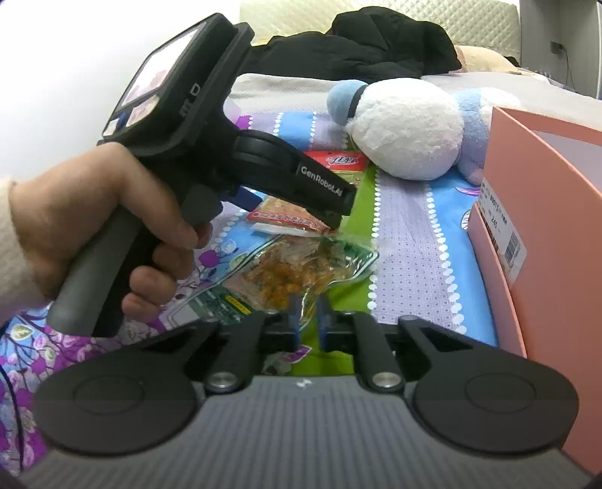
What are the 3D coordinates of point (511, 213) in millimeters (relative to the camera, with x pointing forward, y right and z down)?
(139, 128, -12)

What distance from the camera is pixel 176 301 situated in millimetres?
202

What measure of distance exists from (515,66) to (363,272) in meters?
1.30

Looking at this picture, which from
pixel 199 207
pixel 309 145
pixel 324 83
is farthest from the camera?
pixel 324 83

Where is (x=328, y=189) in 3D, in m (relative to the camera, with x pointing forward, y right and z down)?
(0.161, 0.013, -0.026)

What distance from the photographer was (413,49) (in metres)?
0.58

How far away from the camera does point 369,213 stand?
0.27 metres

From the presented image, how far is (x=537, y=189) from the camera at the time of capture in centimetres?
10.7

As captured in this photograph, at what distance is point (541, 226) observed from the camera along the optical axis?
0.10m

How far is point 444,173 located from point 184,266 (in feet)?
0.92

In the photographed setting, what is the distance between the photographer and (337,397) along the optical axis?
0.167 ft

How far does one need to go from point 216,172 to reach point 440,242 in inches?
7.34

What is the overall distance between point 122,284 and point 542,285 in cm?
21.2

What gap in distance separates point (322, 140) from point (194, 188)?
262 mm

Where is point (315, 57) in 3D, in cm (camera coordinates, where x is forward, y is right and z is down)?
(52.4, 2.2, -38.5)

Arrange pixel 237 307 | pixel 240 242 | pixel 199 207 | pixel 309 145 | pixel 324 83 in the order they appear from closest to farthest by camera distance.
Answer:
pixel 199 207 → pixel 237 307 → pixel 240 242 → pixel 309 145 → pixel 324 83

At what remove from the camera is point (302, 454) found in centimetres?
3.6

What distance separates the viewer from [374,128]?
0.28 meters

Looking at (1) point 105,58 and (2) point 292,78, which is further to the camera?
(1) point 105,58

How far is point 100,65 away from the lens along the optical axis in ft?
3.01

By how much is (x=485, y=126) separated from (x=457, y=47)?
0.87m

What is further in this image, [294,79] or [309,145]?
[294,79]

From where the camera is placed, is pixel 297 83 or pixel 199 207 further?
pixel 297 83
